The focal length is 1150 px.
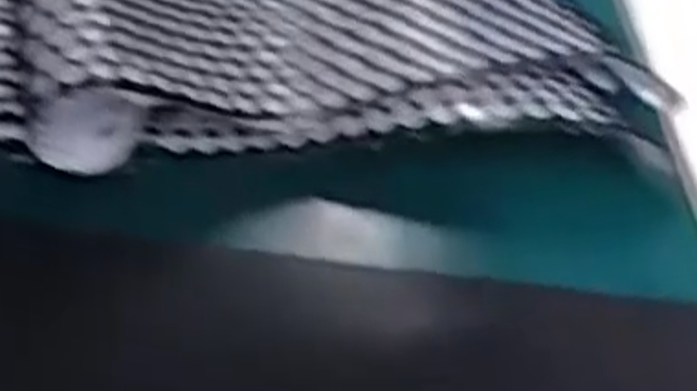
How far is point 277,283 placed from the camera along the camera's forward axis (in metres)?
0.425

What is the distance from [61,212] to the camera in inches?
17.22

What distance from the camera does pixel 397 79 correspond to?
45.1 cm

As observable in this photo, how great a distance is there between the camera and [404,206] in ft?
1.435

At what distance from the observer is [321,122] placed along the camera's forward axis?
0.449 metres

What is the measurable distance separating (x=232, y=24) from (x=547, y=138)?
138mm

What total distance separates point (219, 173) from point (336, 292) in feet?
0.230

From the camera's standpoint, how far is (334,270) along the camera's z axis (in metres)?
0.411

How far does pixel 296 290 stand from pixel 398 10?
130mm

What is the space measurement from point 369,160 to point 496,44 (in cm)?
7.1

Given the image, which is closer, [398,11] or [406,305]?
[406,305]

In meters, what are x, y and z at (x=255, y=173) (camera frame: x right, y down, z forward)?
(-0.036, -0.009, 0.447)

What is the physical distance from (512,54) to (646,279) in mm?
101

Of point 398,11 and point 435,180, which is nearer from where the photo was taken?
point 435,180

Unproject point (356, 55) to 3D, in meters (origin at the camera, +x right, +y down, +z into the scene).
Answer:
(0.003, -0.056, 0.467)

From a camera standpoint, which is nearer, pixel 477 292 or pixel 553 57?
pixel 477 292

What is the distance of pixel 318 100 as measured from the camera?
17.85 inches

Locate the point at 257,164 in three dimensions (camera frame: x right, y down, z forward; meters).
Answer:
(-0.035, -0.012, 0.447)

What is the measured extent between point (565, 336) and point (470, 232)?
57mm

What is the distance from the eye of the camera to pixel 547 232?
432mm

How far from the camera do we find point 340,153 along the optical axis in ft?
1.451
